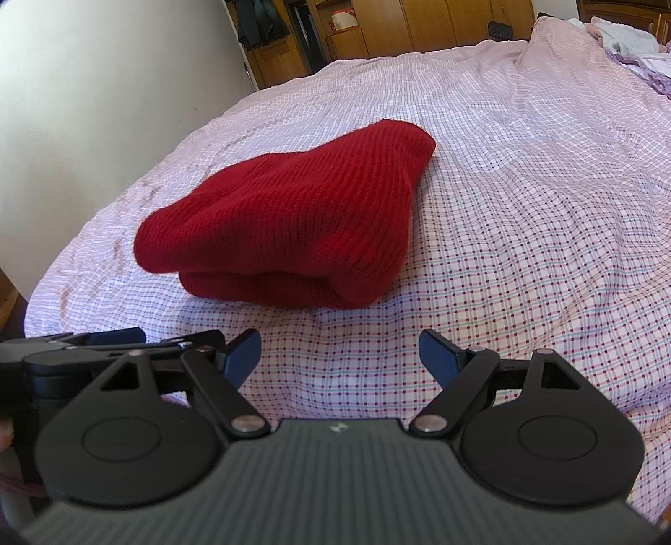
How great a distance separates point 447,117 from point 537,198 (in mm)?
291

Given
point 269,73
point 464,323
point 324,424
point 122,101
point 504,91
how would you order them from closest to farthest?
1. point 324,424
2. point 464,323
3. point 504,91
4. point 122,101
5. point 269,73

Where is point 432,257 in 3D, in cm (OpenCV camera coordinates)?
(7.0, -0.3, 22.6)

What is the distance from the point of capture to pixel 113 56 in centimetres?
140.7

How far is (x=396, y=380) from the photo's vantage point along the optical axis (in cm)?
18.1

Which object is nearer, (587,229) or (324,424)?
(324,424)

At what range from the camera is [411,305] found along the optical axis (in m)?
0.208

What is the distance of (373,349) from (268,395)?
0.082m

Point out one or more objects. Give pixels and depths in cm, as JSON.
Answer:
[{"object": "white wall", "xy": [105, 105], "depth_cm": 143.7}]

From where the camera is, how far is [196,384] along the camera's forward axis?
6.8 cm

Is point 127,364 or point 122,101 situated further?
point 122,101

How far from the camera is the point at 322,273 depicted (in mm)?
184

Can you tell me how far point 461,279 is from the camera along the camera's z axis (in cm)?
20.5

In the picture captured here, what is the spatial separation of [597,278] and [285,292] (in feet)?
0.714

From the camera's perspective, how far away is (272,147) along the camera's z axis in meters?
0.574

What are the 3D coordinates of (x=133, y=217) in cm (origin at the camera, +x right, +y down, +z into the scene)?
(-42.6, -8.9, 53.9)

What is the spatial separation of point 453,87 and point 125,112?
2140 millimetres

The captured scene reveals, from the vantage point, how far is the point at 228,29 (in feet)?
8.752
